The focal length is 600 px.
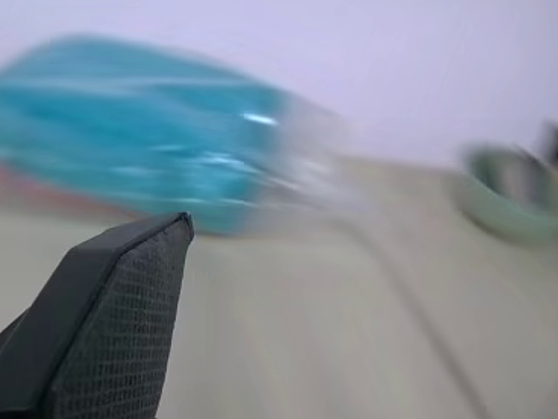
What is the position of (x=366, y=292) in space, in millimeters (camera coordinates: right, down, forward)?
(69, 65, 475)

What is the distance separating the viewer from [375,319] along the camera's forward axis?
17.58 inches

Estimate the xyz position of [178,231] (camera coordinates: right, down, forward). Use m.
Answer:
(-0.016, 0.004, 0.101)

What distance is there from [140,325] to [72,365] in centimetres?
1.8

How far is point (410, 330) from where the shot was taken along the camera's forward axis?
17.42 inches

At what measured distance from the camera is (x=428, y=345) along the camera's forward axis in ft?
1.412

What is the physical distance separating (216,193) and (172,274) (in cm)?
40.3

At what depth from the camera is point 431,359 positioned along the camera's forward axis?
419 mm

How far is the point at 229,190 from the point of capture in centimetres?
50.0

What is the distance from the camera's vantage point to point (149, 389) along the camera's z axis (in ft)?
0.280

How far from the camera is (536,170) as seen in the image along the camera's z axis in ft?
2.091

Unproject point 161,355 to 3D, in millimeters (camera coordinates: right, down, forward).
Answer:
(-17, 22, 91)

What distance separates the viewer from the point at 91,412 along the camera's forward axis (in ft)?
0.223

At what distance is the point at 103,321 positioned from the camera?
0.071 metres
